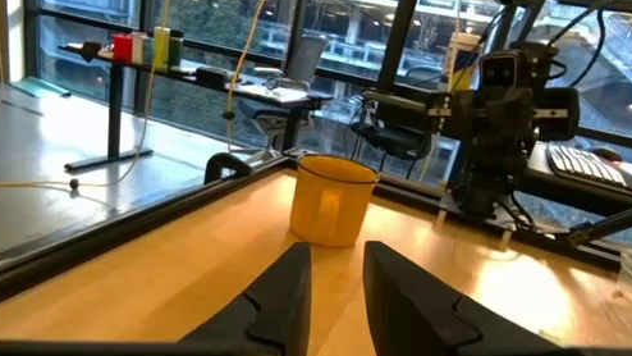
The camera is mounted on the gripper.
What's the z-distance of the spot at pixel column 78, row 51 from the camera in feet? Answer in a sentence. From the lens, the spot at pixel column 78, row 51 is about 7.7 ft away.
hey which is further back, the spot at pixel column 72, row 100 or the spot at pixel column 329, row 64
Answer in a sentence. Of the two, the spot at pixel column 72, row 100 and the spot at pixel column 329, row 64, the farther is the spot at pixel column 72, row 100.
how far between the spot at pixel column 37, row 122 and the spot at pixel column 329, row 64
(Unit: feet) Answer in a sentence. The direct distance between the spot at pixel column 37, row 122 and the spot at pixel column 329, row 64 works out to 8.2 ft.
